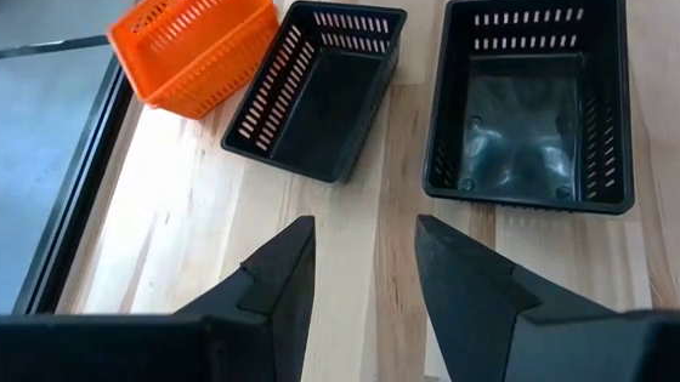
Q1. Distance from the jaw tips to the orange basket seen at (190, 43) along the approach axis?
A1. The orange basket seen at (190, 43): 38.7 centimeters.

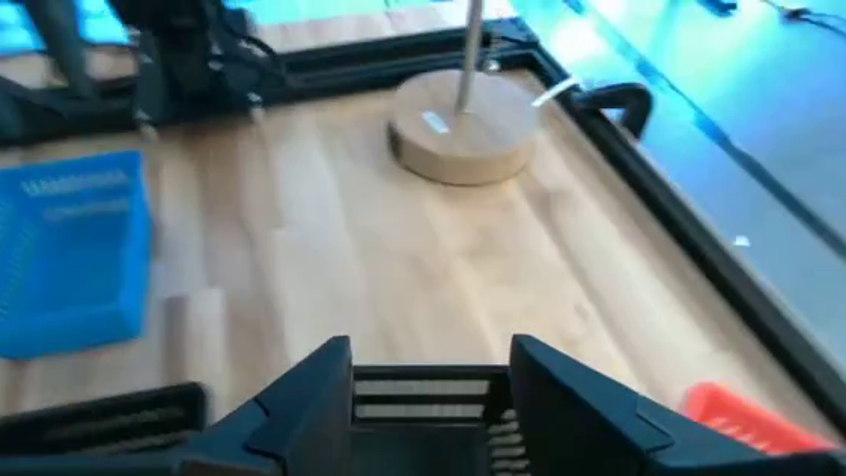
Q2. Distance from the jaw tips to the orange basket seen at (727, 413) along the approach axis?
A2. The orange basket seen at (727, 413): 12.4 centimeters.

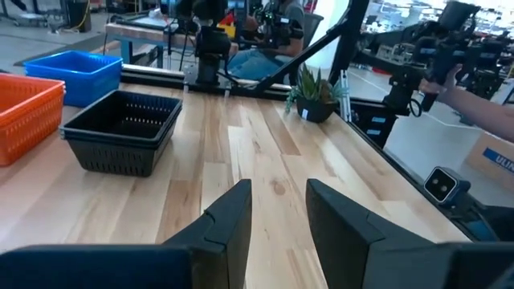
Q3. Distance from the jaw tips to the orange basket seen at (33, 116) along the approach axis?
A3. The orange basket seen at (33, 116): 24.6 centimeters.

